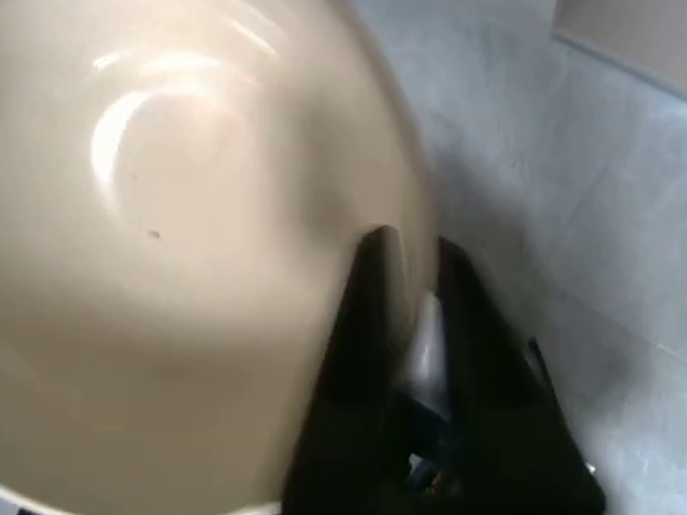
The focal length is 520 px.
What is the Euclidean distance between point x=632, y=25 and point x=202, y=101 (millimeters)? It's about 483 millimeters.
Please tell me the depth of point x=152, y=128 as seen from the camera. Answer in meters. Approximately 0.162 meters.
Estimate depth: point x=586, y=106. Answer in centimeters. Estimated at 59.8 centimeters.
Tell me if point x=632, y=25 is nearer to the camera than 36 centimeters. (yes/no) No.
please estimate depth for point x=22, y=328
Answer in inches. I'd say 5.9 inches.
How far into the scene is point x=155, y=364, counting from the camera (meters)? Roughly 0.153 meters from the viewpoint.
